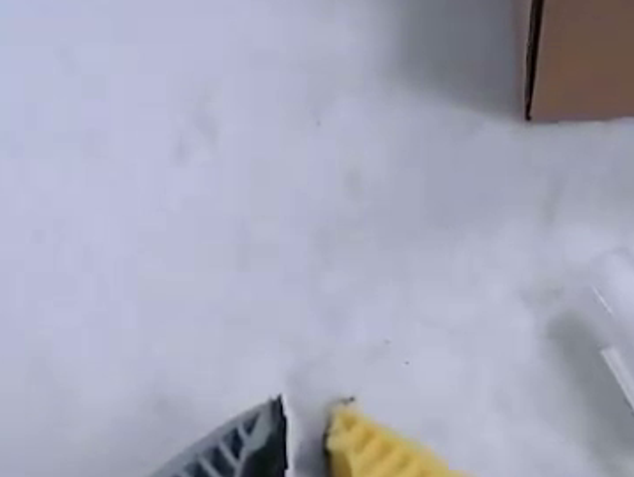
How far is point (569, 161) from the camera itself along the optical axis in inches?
8.09

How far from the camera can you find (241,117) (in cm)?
22.7

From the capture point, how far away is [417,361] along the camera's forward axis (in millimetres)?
182

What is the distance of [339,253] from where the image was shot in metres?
0.200

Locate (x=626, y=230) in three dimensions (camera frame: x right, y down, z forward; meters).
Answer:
(0.075, -0.002, 0.193)

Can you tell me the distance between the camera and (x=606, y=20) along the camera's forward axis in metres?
0.189

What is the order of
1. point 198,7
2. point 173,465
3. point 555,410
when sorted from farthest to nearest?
1. point 198,7
2. point 555,410
3. point 173,465

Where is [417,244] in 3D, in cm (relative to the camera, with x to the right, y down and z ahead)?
(2.5, 0.2, 19.8)

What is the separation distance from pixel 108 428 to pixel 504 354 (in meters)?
0.092

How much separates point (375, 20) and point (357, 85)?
2.6 cm

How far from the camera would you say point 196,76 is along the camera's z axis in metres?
0.237

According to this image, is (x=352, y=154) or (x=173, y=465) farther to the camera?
(x=352, y=154)

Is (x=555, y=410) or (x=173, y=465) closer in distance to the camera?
(x=173, y=465)

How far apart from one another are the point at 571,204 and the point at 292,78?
0.284 ft

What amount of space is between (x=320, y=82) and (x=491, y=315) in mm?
87

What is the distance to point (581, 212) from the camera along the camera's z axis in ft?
0.647

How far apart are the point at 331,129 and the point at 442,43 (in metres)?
0.043

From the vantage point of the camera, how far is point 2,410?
0.189 meters

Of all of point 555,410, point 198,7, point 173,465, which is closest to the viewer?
point 173,465

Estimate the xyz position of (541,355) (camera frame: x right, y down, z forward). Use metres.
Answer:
(0.051, 0.027, 0.179)

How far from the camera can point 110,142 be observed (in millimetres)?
228

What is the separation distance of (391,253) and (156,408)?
0.222 feet

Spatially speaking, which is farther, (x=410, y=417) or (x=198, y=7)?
(x=198, y=7)
